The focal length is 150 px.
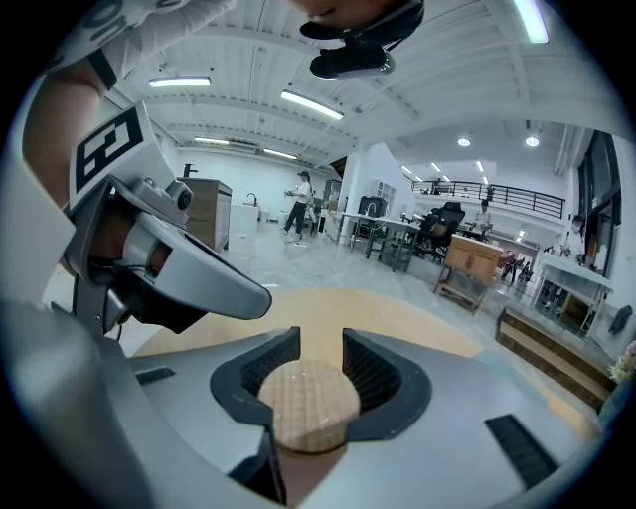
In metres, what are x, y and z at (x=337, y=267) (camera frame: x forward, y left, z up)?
(1.920, -0.202, -0.169)

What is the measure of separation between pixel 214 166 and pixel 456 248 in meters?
6.58

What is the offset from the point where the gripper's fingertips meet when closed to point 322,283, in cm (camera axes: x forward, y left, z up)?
(129.3, -1.4, -22.1)

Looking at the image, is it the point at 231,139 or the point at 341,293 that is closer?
the point at 341,293

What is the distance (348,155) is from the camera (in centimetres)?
398.8

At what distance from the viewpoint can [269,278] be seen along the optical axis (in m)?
1.28

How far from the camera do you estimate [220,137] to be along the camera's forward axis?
11.615 feet

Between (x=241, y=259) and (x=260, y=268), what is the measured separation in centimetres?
31.7

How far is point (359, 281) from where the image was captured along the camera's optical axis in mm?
1596

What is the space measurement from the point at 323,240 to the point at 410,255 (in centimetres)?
210.0

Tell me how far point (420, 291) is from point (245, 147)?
612.8 centimetres

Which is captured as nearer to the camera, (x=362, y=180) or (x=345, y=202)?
(x=362, y=180)

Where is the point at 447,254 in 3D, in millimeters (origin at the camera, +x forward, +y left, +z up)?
(1466, -1484, -1)

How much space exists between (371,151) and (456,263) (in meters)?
3.80

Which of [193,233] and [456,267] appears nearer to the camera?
[193,233]

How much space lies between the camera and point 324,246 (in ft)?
10.03

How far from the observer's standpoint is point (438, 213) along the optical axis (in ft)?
8.15

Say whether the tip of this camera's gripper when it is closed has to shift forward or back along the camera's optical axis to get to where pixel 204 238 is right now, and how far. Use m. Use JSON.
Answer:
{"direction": "forward", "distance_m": 0.889}

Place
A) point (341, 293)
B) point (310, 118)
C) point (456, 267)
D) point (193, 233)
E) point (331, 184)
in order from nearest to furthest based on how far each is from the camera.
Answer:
point (341, 293)
point (193, 233)
point (456, 267)
point (310, 118)
point (331, 184)

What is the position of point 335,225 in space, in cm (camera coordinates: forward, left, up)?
(384.0, -35.4, 77.3)

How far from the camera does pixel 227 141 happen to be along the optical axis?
362.3 centimetres

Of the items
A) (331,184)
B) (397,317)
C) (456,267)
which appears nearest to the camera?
(397,317)

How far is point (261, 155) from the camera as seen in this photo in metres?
4.46

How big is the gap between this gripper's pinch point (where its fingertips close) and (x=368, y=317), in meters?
0.17

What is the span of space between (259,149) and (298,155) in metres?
1.38

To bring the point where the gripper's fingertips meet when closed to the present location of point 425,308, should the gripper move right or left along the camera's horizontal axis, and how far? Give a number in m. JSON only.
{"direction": "right", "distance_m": 0.993}

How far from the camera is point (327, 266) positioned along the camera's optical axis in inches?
73.70
